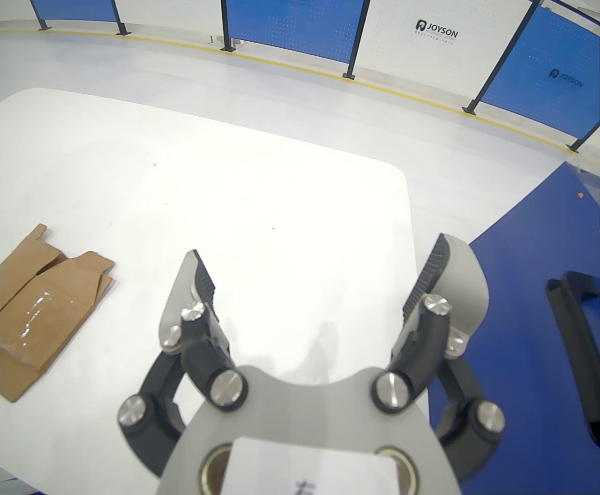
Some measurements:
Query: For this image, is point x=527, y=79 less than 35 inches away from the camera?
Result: nope
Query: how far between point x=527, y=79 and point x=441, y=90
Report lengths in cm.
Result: ~83.5 centimeters
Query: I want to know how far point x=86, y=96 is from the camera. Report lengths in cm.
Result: Close to 48.8 centimeters.
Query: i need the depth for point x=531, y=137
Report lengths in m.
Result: Estimated at 2.624 meters.
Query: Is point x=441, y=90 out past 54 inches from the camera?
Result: yep
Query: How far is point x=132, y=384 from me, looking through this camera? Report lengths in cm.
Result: 20.6 centimeters or so.
